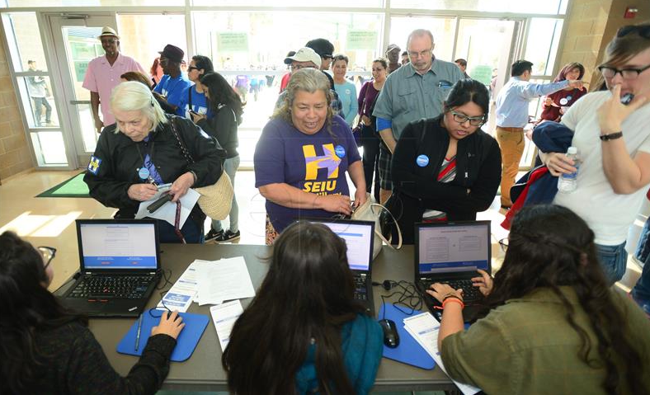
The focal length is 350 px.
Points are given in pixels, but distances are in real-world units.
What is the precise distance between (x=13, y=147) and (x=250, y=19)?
3597 millimetres

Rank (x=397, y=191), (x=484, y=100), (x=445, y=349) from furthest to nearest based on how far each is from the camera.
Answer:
1. (x=397, y=191)
2. (x=484, y=100)
3. (x=445, y=349)

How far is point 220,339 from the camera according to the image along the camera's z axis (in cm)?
119

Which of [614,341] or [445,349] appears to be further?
[445,349]

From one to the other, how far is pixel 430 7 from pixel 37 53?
5.18 m

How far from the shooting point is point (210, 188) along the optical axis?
1862 mm

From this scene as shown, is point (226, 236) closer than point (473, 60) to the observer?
Yes

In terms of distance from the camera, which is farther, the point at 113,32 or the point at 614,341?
the point at 113,32

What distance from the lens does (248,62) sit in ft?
15.8

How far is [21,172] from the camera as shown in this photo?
4.89m

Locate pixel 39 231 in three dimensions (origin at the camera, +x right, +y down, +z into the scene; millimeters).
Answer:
(-2691, 318, 3349)

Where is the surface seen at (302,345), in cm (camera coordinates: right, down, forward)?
(-6, 38, 90)

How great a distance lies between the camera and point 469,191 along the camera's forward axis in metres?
1.78

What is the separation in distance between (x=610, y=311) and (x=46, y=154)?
21.3 feet

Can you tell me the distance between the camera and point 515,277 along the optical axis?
1.00m

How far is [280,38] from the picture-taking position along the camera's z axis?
469 centimetres

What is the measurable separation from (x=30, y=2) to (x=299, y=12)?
11.2 feet

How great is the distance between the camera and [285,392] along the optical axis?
3.00 feet

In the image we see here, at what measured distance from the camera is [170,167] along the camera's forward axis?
1.74 m

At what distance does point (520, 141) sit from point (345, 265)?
376cm

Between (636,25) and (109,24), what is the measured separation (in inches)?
212

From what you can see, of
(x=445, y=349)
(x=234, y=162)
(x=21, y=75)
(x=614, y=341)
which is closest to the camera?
(x=614, y=341)

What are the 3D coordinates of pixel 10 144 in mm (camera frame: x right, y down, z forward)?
(-4156, -698, 4694)
